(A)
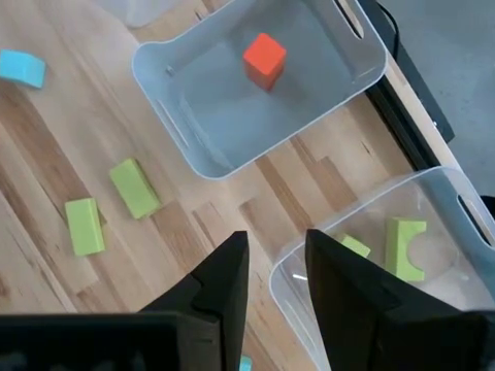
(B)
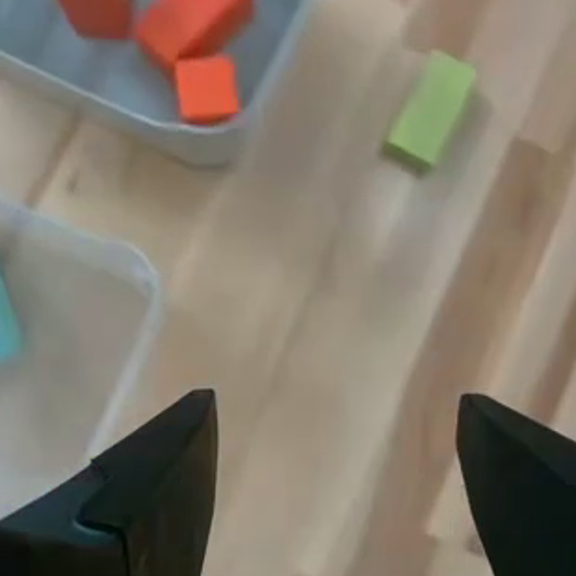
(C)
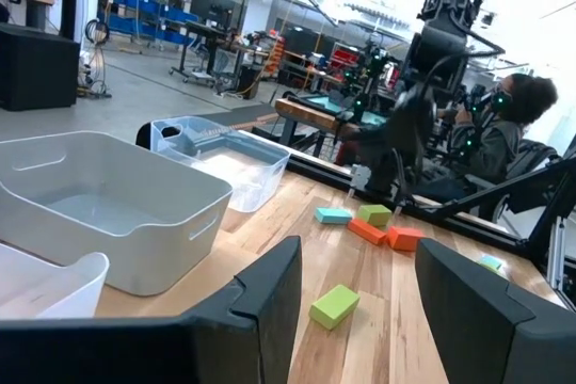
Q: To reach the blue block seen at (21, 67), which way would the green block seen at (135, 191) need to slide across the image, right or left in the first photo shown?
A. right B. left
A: B
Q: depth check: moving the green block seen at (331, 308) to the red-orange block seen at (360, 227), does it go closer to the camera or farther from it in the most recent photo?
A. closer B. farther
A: B
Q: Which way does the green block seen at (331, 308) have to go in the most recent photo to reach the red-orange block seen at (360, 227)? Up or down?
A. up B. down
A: A
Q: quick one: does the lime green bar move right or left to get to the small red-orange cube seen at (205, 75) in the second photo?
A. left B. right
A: A
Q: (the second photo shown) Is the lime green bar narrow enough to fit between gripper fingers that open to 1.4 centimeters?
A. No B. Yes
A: A
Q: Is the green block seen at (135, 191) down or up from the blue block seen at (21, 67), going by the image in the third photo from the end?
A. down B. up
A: A
